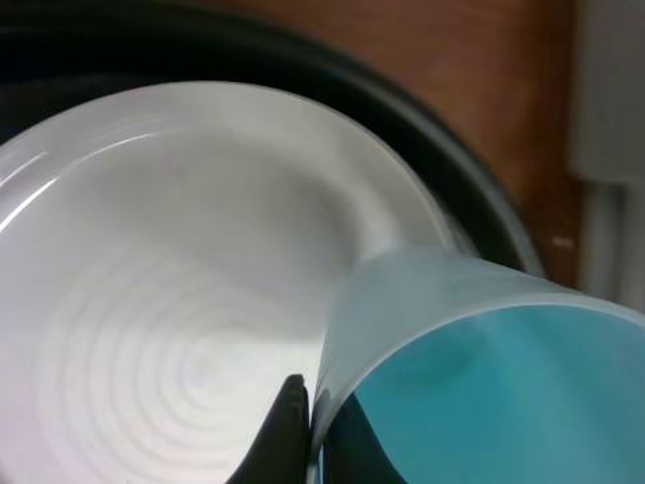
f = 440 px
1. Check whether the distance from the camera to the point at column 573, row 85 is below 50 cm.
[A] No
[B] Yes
B
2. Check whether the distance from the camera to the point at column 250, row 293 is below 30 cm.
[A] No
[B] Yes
B
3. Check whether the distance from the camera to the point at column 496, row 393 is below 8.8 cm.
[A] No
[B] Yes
A
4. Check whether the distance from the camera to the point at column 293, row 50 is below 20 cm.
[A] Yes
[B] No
A
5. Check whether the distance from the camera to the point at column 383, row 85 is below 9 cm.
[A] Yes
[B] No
B
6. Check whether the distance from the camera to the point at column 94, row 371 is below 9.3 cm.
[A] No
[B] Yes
A
